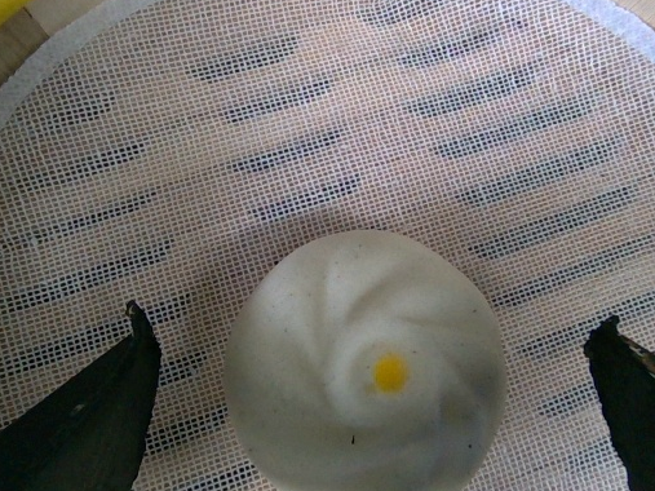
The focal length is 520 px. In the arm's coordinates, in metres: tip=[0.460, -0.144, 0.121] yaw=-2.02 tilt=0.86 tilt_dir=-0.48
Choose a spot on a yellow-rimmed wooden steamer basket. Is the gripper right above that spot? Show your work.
Yellow-rimmed wooden steamer basket: at (518, 115)
Where the gripper would land: (368, 344)
Error right in the image ≈ 0.042 m
Error up in the image ≈ 0.061 m
Image right, in the arm's axes = (cos(yaw), sin(yaw)) = (cos(-2.02), sin(-2.02)) = (-0.434, -0.901)
Image up, in the arm's axes = (-sin(yaw), cos(yaw)) = (0.901, -0.434)
Move = error right × image right + error up × image up = 0.042 × (-0.434, -0.901) + 0.061 × (0.901, -0.434) = (0.037, -0.064) m
New position = tip + move = (0.460, -0.144) + (0.037, -0.064) = (0.497, -0.208) m
Length of the move = √(0.037² + (-0.064)²) = 0.074 m
Lined up (within 0.02 m)? 0.074 ≥ 0.02, so no
